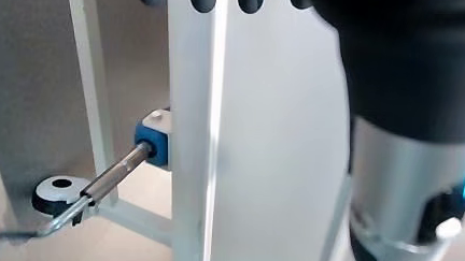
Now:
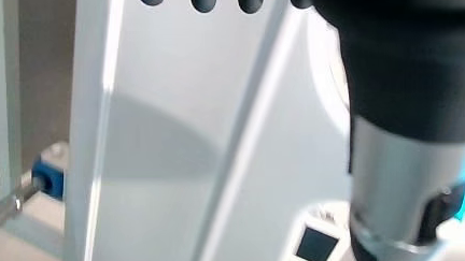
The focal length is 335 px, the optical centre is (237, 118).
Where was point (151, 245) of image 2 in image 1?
[280, 187]
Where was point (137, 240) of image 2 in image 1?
[263, 184]
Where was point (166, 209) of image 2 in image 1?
[296, 142]
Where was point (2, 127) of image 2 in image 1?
[93, 113]
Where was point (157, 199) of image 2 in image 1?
[285, 131]
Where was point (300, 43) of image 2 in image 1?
out of view
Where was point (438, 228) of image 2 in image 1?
on the gripper
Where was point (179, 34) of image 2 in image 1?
out of view
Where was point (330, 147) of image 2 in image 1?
out of view
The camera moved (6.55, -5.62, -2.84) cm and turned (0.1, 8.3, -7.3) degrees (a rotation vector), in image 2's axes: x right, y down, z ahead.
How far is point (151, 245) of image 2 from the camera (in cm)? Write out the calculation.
Same point in image 1: (280, 187)
Lens distortion: small
Corrected for the turn = (280, 187) rotated by (-0.1, -8.3, 7.3) degrees = (222, 189)
Parallax in x = 222 − 151 = 71 px
Pixels from centre = 222 − 237 = -15 px
Depth = (focal length × move right − pixels from centre × move ahead) ÷ parallax = (335 × 6.55 − (-15) × (-2.84)) ÷ 71 = (2194.25 − 42.6) ÷ 71 = 2151.65 ÷ 71 = 30.3 cm
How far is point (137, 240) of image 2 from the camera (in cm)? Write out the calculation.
Same point in image 1: (263, 184)
Lens distortion: small
Corrected for the turn = (263, 184) rotated by (-0.1, -8.3, 7.3) degrees = (206, 184)
Parallax in x = 206 − 137 = 69 px
Pixels from centre = 206 − 237 = -31 px
Depth = (focal length × move right − pixels from centre × move ahead) ÷ parallax = (335 × 6.55 − (-31) × (-2.84)) ÷ 69 = (2194.25 − 88.04) ÷ 69 = 2106.21 ÷ 69 = 30.5 cm
